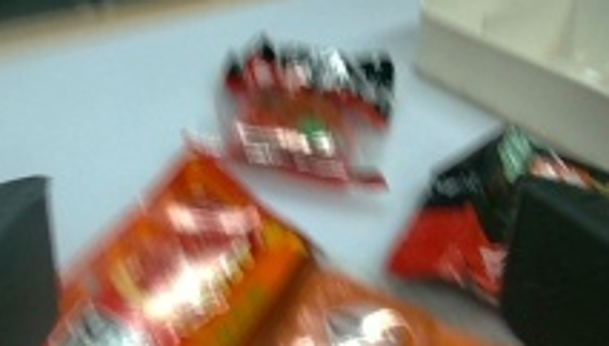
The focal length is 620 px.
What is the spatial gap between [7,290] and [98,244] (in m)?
0.191

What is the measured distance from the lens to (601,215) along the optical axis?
8.9 cm

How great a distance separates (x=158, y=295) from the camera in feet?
0.808

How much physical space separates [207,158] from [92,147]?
0.075m

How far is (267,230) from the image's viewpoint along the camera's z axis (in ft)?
0.944

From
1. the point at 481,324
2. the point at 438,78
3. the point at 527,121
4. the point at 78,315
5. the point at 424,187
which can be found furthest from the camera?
the point at 438,78

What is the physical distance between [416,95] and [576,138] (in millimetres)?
108

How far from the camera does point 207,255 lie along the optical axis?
0.270m

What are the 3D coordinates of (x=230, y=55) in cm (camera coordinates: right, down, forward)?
(-5.0, -7.6, 41.7)

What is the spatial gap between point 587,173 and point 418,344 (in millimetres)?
187

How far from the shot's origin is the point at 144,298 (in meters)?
0.244

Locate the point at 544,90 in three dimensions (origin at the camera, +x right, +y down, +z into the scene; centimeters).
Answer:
(15.6, -5.3, 43.2)

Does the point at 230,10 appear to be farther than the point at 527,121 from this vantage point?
Yes

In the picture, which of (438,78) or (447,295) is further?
(438,78)

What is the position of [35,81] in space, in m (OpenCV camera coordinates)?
(-0.165, -0.056, 0.373)

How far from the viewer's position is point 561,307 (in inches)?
3.55

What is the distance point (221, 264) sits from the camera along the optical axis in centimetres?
26.7

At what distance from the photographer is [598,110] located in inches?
16.15

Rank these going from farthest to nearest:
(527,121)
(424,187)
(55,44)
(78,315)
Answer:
(527,121)
(55,44)
(424,187)
(78,315)

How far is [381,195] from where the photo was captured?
0.356m

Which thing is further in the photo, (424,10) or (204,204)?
(424,10)

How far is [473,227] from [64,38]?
0.295 meters
